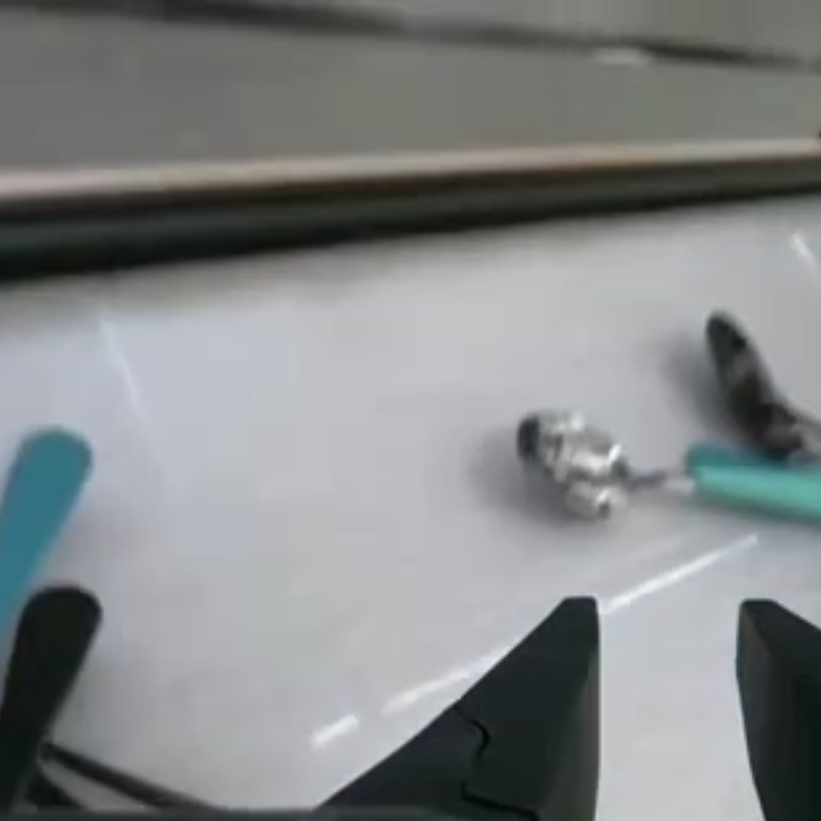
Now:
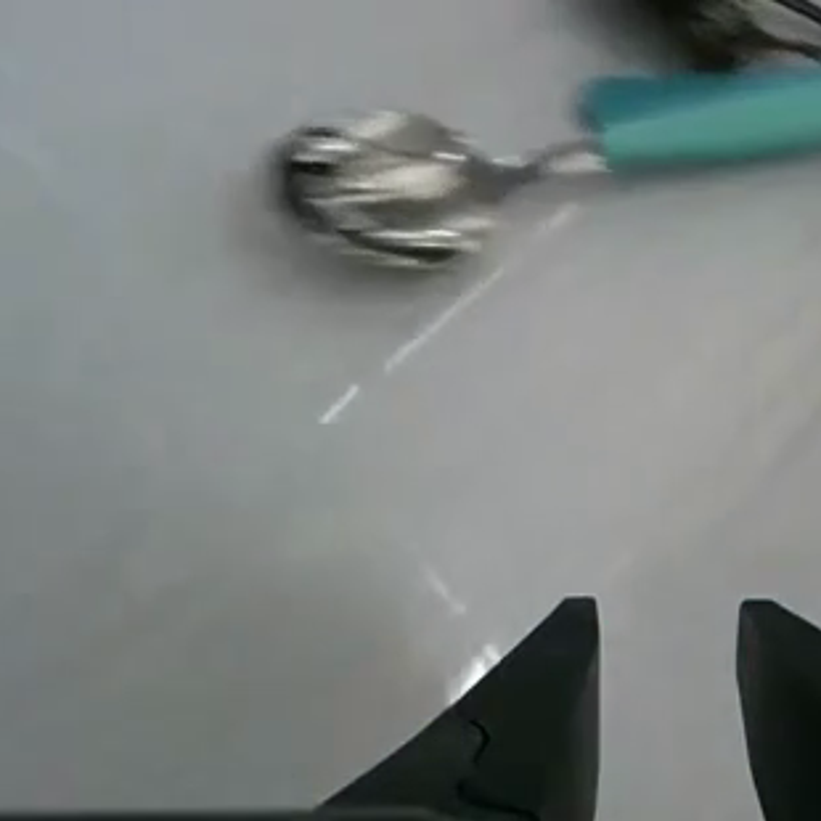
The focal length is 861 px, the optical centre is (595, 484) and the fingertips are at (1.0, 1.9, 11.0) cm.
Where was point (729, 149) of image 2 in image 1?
[776, 505]
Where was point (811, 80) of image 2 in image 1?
out of view
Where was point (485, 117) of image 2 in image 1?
[632, 440]
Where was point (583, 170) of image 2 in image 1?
[684, 489]
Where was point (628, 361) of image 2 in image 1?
[690, 615]
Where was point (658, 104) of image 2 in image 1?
[735, 464]
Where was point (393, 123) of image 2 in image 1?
[582, 423]
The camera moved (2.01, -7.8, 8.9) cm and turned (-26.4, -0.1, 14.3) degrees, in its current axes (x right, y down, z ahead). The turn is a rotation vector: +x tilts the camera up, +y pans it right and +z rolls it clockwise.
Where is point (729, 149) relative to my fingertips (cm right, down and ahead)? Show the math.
Same point in image 1: (776, 505)
Lens distortion: small
Without the rotation = (776, 505) rotated by (26.4, 0.1, -14.3) degrees = (744, 33)
Shift in y = 33 - 149 = -116 px
Pixels from centre = 33 - 484 = -451 px
Depth = (focal length · move down - pixels from centre · move ahead) / shift = (861 · (-7.8) - (-451) · 8.9) / (-116) = (-6715.8 - (-4013.9)) / (-116) = -2701.9 / (-116) = 23.3 cm
Right of the camera = (x - centre x) · depth / focal length = (729 - 595) · 23.3 / 861 = 3.6 cm
Down from the camera = (y - centre y) · depth / focal length = (149 - 484) · 23.3 / 861 = -9.1 cm
Offset = (right, down, depth) - fingertips = (3.6, -9.1, 23.3) - (1.0, 1.9, 11.0) = (2.6, -11.0, 12.3) cm
Is that point where the fingertips would close? no
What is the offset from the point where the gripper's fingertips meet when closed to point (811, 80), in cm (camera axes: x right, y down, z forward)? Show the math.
Same point in image 1: out of view, so can't triangulate
Depth by eye ≈ 24.5 cm
Right of the camera = (x - centre x) · depth / focal length = (811 - 595) · 24.5 / 861 = 6.1 cm
Down from the camera = (y - centre y) · depth / focal length = (80 - 484) · 24.5 / 861 = -11.5 cm
Offset = (right, down, depth) - fingertips = (6.1, -11.5, 24.5) - (1.0, 1.9, 11.0) = (5.1, -13.4, 13.5) cm
Is that point where the fingertips would close? no
